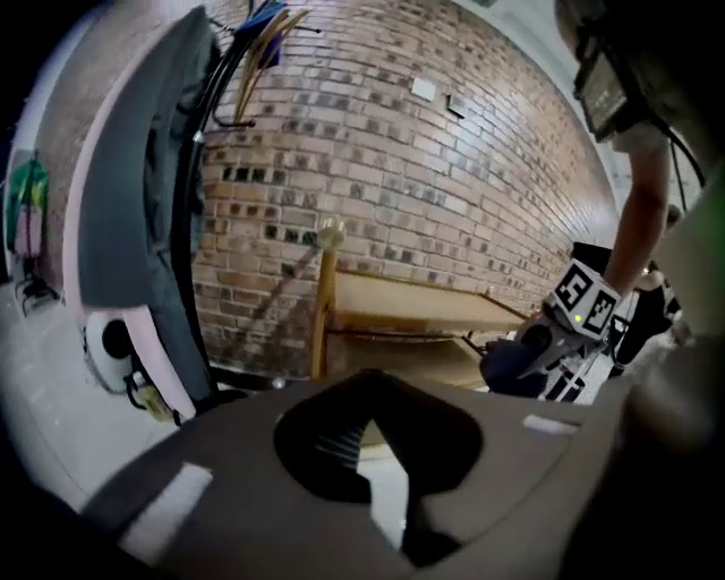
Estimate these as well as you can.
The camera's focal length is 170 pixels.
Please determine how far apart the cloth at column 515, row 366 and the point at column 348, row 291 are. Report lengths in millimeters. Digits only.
347
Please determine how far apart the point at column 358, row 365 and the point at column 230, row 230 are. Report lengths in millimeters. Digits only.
609
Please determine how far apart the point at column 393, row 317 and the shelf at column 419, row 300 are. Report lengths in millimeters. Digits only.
184
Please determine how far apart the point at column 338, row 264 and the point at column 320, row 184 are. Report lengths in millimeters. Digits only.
274
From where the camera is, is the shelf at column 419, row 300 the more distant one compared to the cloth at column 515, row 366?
Yes
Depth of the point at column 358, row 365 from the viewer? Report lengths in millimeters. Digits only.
472
